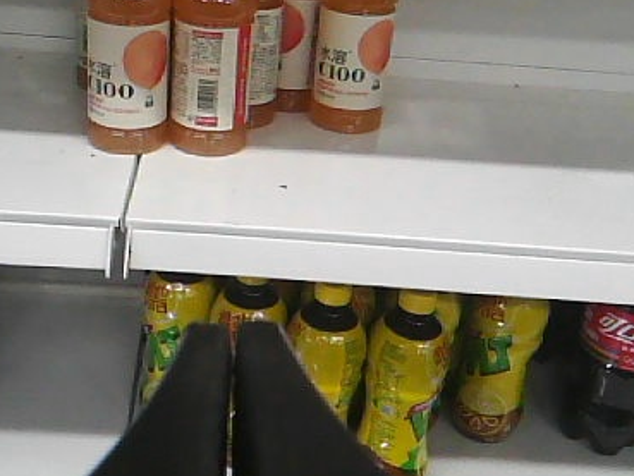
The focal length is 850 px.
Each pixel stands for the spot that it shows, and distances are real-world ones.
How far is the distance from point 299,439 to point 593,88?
88.3 centimetres

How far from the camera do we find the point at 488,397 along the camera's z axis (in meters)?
0.84

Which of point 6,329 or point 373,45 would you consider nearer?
point 373,45

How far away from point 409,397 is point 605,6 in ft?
1.45

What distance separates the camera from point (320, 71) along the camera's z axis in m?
0.72

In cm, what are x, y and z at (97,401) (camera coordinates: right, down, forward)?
(-21.9, 16.3, 84.5)

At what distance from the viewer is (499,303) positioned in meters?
0.79

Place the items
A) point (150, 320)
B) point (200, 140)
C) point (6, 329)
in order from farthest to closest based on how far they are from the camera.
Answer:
1. point (6, 329)
2. point (150, 320)
3. point (200, 140)

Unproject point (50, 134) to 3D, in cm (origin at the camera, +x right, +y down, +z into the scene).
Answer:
(-21.5, -8.3, 66.7)

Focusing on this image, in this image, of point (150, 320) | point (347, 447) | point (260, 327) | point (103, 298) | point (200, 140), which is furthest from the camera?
point (103, 298)

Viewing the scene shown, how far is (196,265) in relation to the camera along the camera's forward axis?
1.895ft

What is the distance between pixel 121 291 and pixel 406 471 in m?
0.40

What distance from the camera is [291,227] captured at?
22.99 inches

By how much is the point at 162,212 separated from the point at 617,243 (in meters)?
0.32

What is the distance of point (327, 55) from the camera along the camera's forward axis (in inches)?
28.03

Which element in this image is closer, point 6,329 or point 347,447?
point 347,447

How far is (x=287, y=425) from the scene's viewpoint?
9.0 centimetres

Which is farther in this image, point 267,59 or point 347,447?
point 267,59

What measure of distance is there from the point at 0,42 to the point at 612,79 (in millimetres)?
627

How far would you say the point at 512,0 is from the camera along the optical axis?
859mm

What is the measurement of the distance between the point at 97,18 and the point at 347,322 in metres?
0.31

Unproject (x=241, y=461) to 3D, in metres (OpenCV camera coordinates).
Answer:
(-0.009, 0.026, 0.101)

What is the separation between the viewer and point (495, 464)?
0.84 m
